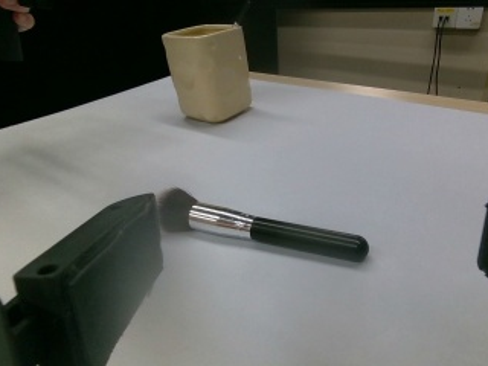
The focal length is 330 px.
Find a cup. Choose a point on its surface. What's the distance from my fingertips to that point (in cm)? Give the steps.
Where the fingertips would meet: at (315, 201), depth ≈ 11.2 cm
Cup: at (205, 48), depth ≈ 37.9 cm
Ahead = object depth - fingertip depth = 37.9 - 11.2 = 26.7 cm
Right of the fingertips ≈ -10.5 cm
Down from the fingertips ≈ -16.1 cm
Total distance = sqrt(ahead^2 + right^2 + down^2) = sqrt(26.7^2 + (-10.5)^2 + (-16.1)^2) = 32.9 cm
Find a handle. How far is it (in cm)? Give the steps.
Location: (336, 244)
Edge pixels: (252, 228), (367, 251)
Size in pixels = sqrt((367 - 252)^2 + (251 - 228)^2) = 117 px
True size ≈ 7.9 cm
Depth = focal length * true size / size in pixels = 330 * 7.9 / 117 = 22.3 cm
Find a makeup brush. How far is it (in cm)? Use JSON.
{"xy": [188, 214], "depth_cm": 24.7}
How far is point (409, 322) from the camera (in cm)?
17.7
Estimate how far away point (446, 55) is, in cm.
133.7
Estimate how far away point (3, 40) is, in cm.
34.1
